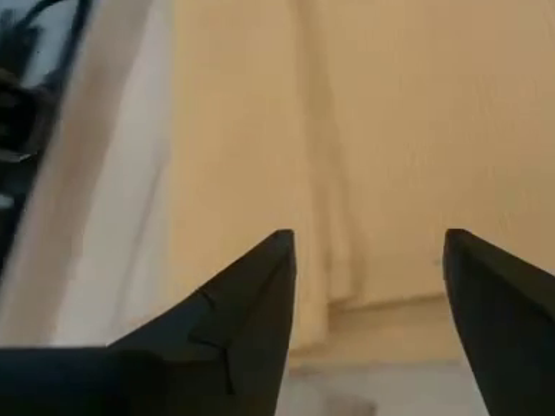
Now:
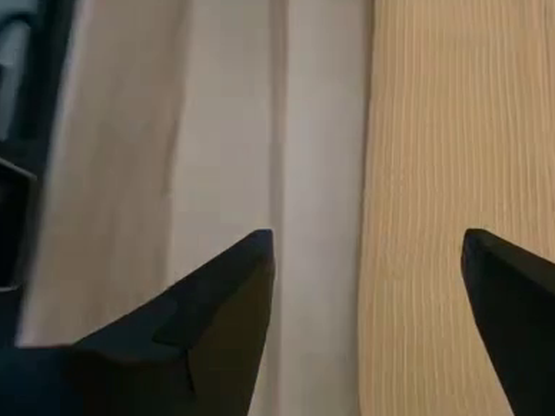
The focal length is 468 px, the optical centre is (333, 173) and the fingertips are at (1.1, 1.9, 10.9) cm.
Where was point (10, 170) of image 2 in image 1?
[24, 87]
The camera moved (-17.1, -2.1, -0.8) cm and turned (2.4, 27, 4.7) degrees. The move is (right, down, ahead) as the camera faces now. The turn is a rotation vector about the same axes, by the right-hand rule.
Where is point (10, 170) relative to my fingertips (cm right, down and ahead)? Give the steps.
In image 1: (24, 87)
Lens distortion: small
With the camera's turn undone = (24, 87) rotated by (-2.4, -27, -4.7) degrees = (-498, 111)
Shift in x = -498 - 10 = -508 px
Pixels from centre = -498 - 333 = -831 px
Depth = (focal length × move right - pixels from centre × move ahead) / shift = (468 × (-17.1) - (-831) × (-0.8)) / (-508) = (-8002.8 - 664.8) / (-508) = -8667.6 / (-508) = 17.1 cm
Right of the camera ≈ -12.0 cm
Down from the camera ≈ -0.1 cm
From the fingertips = (right, down, depth) - fingertips = (-12.0, -0.1, 17.1) - (1.1, 1.9, 10.9) = (-13.1, -2.0, 6.2) cm
Would the fingertips close on that exact spot? no
